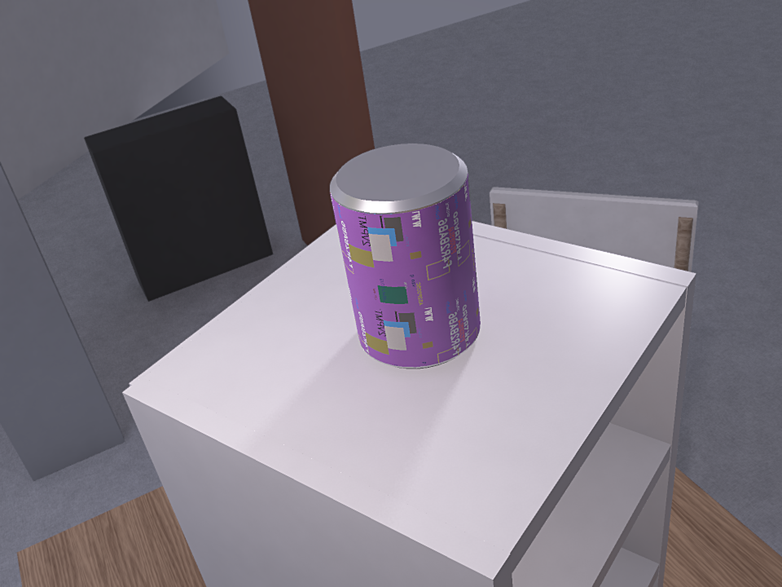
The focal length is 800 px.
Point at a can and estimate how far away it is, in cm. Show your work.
Position in the image: (409, 253)
Opposite edges: (391, 145), (434, 365)
Apparent span = √((434 - 391)² + (365 - 145)²) = 224 px
Real span ≈ 12.6 cm
Distance = focal length · real span / apparent span = 800 · 12.6 / 224 = 45.0 cm
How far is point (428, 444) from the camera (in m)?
0.411
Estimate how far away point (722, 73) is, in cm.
416.9
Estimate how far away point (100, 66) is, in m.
4.452
